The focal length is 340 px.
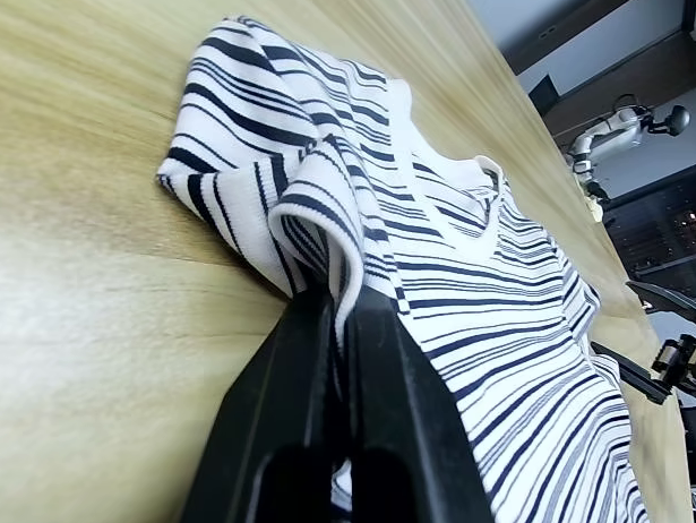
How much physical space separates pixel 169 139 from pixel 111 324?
0.171ft

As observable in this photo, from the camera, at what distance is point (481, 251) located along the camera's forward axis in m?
0.22

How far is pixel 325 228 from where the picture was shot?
0.245ft

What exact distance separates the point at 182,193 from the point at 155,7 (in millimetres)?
69

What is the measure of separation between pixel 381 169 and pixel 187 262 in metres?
0.12

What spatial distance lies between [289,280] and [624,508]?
284mm

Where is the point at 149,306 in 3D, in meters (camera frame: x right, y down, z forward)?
(-0.043, 0.010, 0.075)

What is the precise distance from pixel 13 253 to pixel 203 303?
0.04 m

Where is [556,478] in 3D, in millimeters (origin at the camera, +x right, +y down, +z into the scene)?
(105, 109, 167)

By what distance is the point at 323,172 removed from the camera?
3.29 inches

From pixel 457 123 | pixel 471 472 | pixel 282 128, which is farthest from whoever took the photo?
pixel 457 123

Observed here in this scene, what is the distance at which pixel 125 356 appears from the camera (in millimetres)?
68

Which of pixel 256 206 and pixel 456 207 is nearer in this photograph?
pixel 256 206

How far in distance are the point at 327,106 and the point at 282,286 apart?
0.08m

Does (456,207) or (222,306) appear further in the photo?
(456,207)

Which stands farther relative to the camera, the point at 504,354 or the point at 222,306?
the point at 504,354

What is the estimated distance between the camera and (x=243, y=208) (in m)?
0.09

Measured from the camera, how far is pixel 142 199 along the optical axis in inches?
3.29

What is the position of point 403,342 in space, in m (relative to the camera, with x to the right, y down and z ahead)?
(0.011, 0.016, 0.066)

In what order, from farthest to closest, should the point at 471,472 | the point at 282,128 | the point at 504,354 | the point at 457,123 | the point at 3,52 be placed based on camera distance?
the point at 457,123 > the point at 504,354 > the point at 282,128 > the point at 3,52 > the point at 471,472

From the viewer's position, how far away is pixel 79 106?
81mm

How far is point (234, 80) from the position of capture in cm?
11.1

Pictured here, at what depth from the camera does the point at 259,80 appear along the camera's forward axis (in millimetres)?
114
